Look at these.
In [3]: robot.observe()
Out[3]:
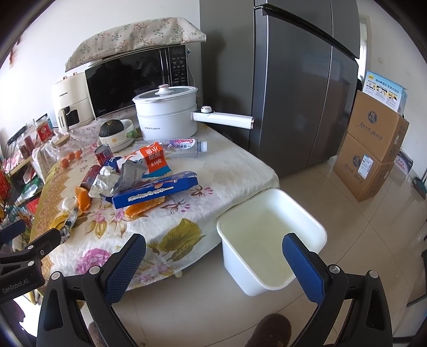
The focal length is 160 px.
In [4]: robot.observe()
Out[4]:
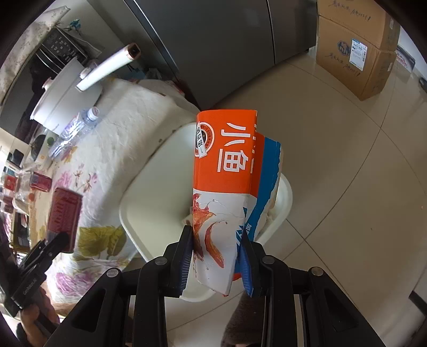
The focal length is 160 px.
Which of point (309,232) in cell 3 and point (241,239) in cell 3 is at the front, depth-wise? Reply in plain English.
Point (309,232) in cell 3 is nearer the lens.
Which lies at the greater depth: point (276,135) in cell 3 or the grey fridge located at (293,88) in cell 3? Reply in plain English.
I'd go with point (276,135) in cell 3.
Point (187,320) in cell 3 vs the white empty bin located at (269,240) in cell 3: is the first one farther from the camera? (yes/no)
no
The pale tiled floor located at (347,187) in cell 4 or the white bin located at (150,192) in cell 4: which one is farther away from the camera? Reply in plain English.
The pale tiled floor is farther.
